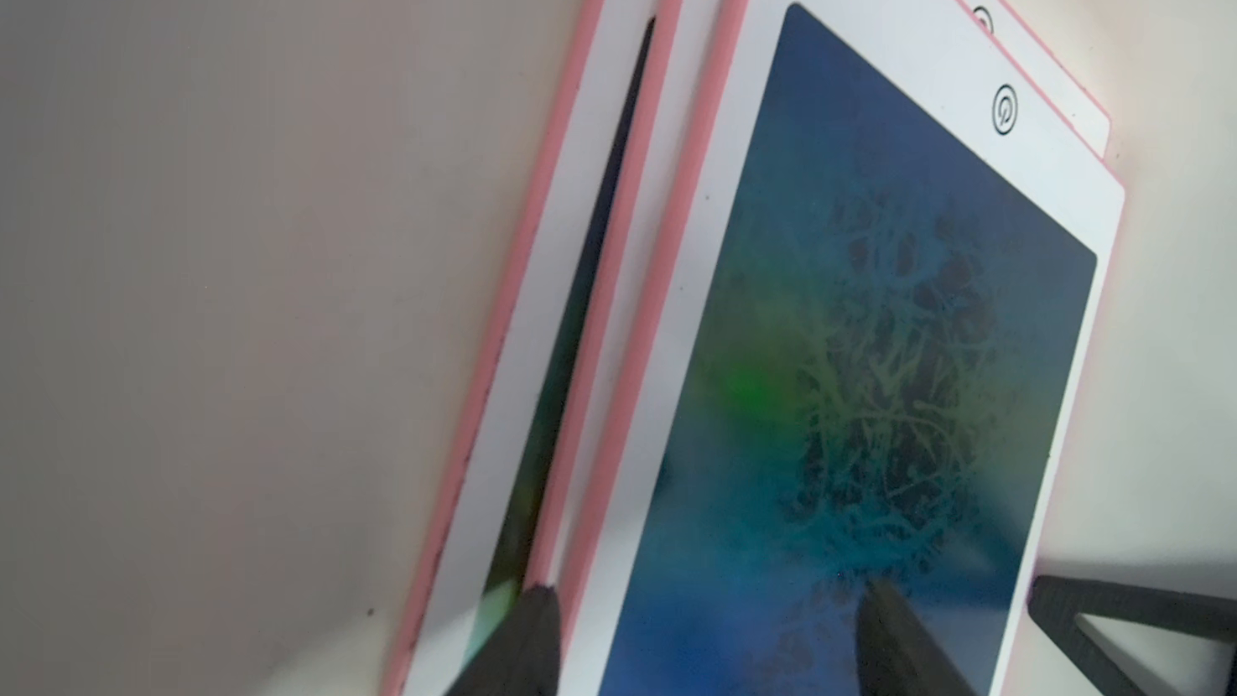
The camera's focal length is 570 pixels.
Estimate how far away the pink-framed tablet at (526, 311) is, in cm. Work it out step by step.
Physical size ≈ 1.5 cm
Edges: (495, 302), (581, 328)
Apparent size = √((581 - 495)² + (328 - 302)²) = 90 px
Distance = focal length · physical size / apparent size = 570 · 1.5 / 90 = 9.5 cm
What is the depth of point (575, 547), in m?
0.100
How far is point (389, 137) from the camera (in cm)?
8.4
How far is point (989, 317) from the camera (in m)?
0.148
